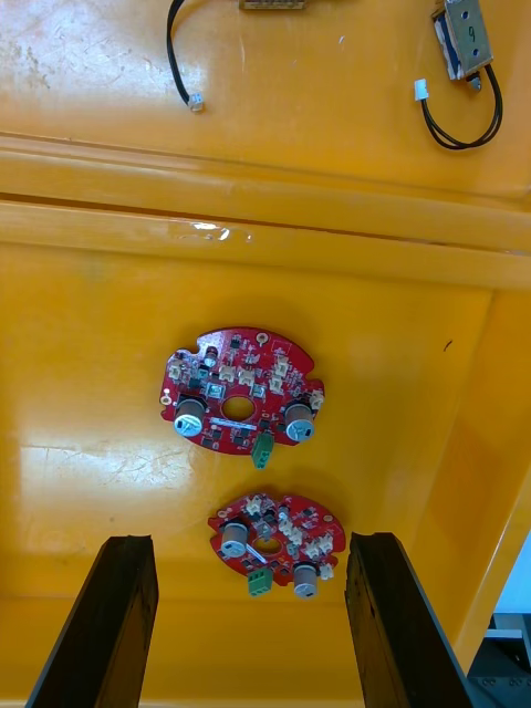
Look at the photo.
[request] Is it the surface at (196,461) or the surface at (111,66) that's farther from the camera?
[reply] the surface at (196,461)
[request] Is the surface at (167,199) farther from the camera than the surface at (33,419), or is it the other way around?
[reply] the surface at (33,419)
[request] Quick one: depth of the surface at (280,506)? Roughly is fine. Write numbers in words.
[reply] two hundred seventy-nine millimetres
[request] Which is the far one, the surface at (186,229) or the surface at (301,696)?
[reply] the surface at (301,696)
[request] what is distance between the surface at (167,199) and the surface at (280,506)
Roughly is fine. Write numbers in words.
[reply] two hundred four millimetres
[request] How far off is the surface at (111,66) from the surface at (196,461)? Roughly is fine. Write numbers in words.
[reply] two hundred twenty millimetres
